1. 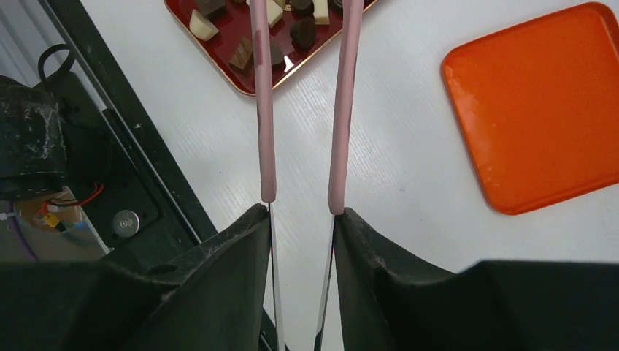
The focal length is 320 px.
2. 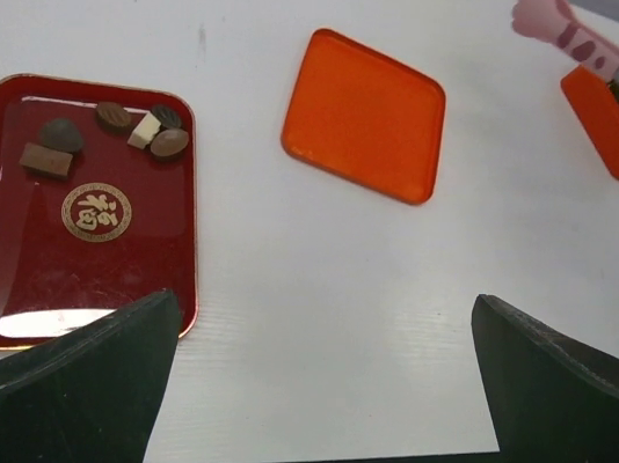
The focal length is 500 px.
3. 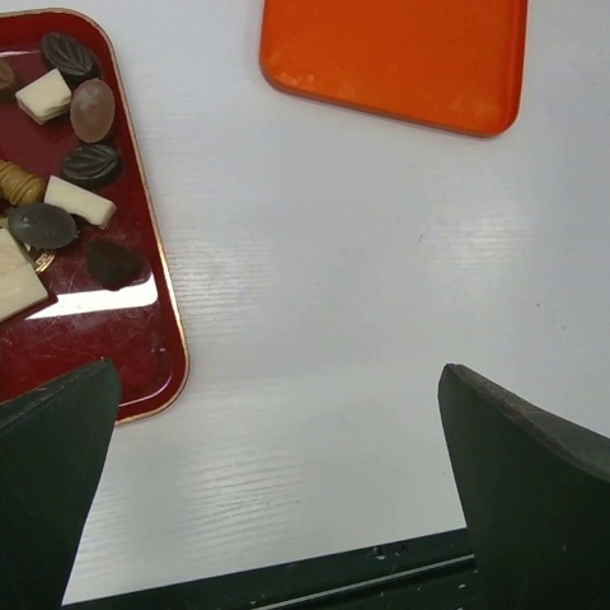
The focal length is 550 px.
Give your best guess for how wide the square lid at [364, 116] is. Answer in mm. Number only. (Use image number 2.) 189
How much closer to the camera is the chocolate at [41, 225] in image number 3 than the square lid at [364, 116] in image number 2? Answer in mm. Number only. 288
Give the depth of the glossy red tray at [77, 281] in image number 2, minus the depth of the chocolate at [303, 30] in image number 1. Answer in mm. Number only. 83
